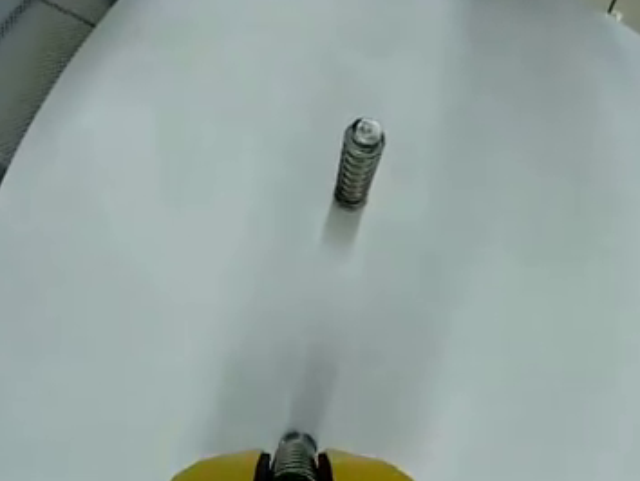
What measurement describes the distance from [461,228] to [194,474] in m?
0.162

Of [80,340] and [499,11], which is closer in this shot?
[80,340]

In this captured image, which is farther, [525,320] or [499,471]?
[525,320]

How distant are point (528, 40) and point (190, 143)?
0.871 ft

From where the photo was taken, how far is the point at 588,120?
0.724 ft

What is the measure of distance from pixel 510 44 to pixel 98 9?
13.19 inches

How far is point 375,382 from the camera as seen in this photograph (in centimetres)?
16.0

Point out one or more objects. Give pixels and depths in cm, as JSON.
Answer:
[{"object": "spring", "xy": [360, 163], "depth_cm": 14.5}]

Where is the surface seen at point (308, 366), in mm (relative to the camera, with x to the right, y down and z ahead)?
(-5, 55, 161)

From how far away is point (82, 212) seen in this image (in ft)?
0.595

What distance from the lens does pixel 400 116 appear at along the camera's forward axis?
0.206 meters

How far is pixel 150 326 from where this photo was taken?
16.3 cm

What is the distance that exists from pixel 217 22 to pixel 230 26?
1.1cm

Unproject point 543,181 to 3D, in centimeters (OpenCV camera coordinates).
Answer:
(13.2, -3.8, 19.9)

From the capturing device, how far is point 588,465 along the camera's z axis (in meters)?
0.146

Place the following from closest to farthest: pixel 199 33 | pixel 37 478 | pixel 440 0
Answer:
pixel 37 478
pixel 199 33
pixel 440 0

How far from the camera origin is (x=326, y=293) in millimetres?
172

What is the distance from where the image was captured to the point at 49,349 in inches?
6.14
